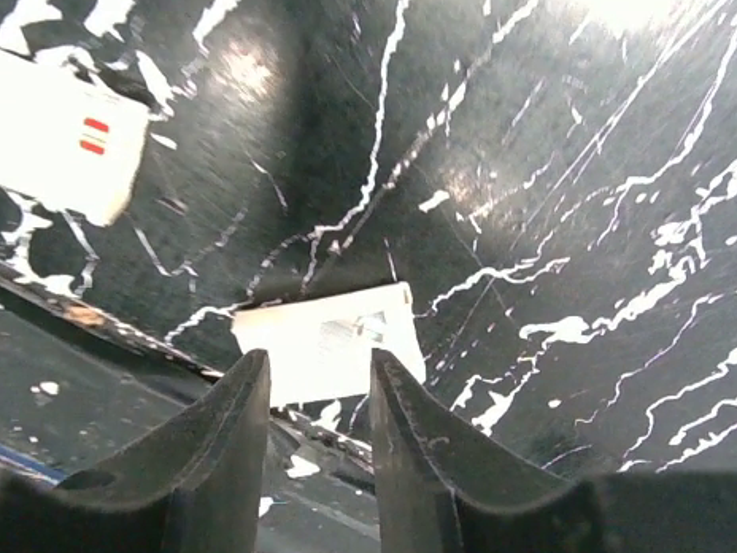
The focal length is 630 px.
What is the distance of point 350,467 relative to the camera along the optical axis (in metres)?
0.237

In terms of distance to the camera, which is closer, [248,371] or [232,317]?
[248,371]

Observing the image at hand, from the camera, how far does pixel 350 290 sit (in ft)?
0.637

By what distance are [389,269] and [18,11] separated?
12.2 cm

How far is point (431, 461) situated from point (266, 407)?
6.7 centimetres

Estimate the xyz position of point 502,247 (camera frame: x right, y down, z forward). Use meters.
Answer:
(0.039, -0.009, 0.187)

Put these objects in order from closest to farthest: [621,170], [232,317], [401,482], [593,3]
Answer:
[401,482], [593,3], [621,170], [232,317]

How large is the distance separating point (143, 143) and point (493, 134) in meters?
0.096

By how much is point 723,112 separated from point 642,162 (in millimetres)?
23

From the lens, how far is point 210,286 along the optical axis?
0.633ft

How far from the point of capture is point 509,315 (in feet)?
0.653

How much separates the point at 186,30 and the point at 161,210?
0.051m

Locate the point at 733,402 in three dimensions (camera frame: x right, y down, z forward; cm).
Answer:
(12.3, 4.3, 21.7)

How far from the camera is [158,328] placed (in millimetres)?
200

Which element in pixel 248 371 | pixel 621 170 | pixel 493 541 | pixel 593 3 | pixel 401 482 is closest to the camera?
pixel 493 541

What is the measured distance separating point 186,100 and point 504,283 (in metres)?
0.107

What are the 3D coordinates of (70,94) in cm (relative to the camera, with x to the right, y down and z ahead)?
(-7.3, -4.5, 14.8)

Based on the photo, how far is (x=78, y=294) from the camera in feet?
0.635

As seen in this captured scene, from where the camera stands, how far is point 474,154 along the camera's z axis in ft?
0.570

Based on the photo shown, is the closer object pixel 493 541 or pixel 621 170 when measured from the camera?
pixel 493 541

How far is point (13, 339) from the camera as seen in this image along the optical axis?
0.207 metres

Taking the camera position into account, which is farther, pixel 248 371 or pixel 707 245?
pixel 707 245

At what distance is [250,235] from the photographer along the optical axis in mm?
185
